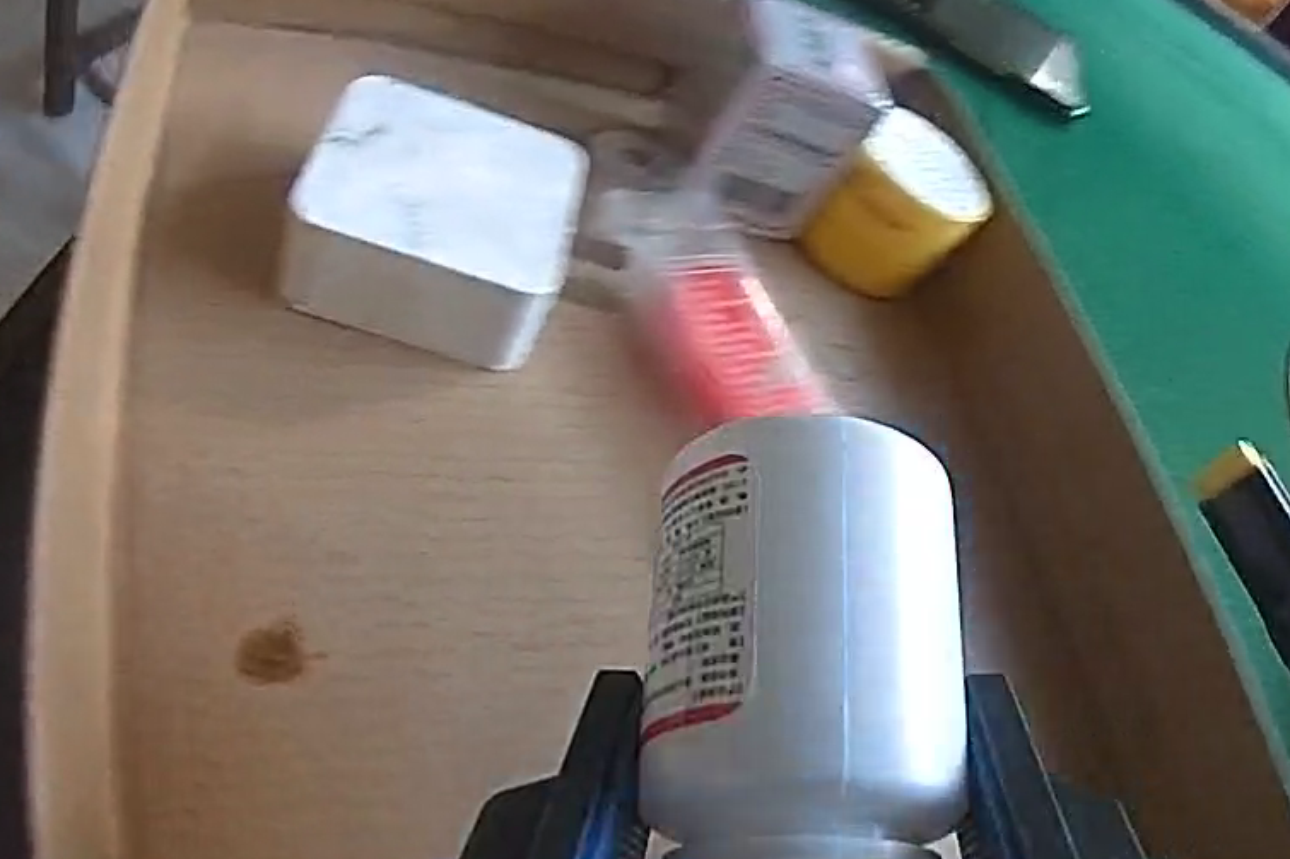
<question>I need the yellow tape roll at the white charger. Do I move it left or right in the picture?</question>
<answer>left</answer>
<question>To reach the red packet in this image, which way should the white pill bottle go vertically?</question>
<answer>up</answer>
<question>i want the white pill bottle at (814, 620) where the yellow tape roll at (899, 202) is. how far left/right, up/down and forward/back in camera terms? [inches] Count left and down and forward as positive.</question>
<answer>-0.9, -2.8, 5.8</answer>
